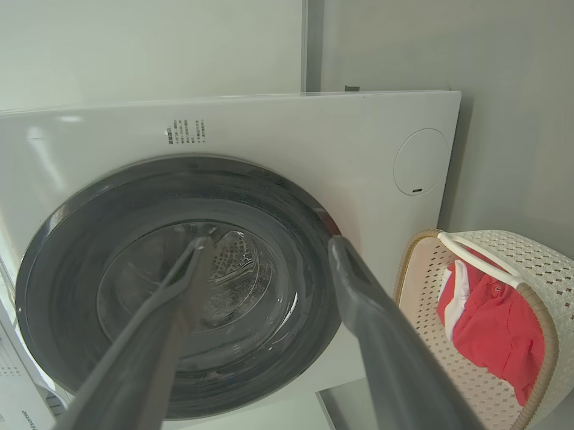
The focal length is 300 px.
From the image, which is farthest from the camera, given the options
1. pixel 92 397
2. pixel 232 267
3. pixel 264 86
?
pixel 264 86

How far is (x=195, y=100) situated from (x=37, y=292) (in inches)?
12.63

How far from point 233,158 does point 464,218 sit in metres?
0.416

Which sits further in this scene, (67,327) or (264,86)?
(264,86)

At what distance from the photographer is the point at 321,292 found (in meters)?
0.484

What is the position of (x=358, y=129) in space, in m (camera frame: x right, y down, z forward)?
(0.106, -0.126, 0.452)

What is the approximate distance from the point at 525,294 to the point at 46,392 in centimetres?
72.7

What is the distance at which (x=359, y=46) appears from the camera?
82.2 centimetres

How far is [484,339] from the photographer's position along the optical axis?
38.3 centimetres

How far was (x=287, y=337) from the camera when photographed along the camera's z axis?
20.71 inches

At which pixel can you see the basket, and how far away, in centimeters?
(573, 275), 33.4 centimeters

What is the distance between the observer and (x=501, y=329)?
0.355 meters

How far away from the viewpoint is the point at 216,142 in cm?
40.3

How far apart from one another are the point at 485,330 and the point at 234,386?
1.407ft

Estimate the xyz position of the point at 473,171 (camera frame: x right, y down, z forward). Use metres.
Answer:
(0.313, -0.072, 0.506)

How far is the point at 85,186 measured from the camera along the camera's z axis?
380 millimetres

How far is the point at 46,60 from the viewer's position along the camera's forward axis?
0.728 m
